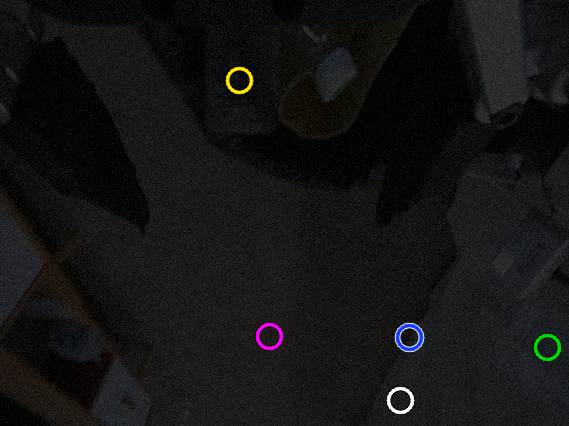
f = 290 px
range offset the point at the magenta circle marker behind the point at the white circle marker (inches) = 7.4
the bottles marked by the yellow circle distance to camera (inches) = 6.8
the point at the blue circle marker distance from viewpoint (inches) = 41.3
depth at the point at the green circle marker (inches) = 17.7
